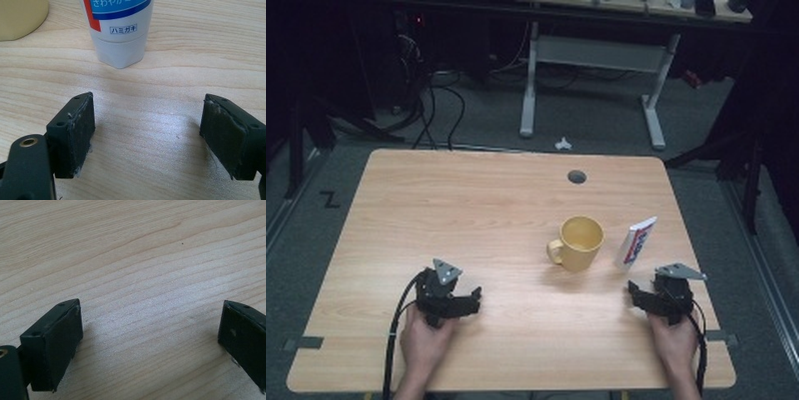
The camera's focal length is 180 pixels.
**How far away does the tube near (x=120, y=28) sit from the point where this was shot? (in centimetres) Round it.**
10 cm

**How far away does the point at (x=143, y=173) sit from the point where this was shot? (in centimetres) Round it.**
10 cm

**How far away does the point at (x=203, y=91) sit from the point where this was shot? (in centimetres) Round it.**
12 cm

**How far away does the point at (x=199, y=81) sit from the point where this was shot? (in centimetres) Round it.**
12 cm

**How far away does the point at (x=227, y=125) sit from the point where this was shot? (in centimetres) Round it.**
7 cm

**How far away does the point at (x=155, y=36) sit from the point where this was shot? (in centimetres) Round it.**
14 cm

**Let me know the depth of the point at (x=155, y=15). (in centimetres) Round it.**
16 cm

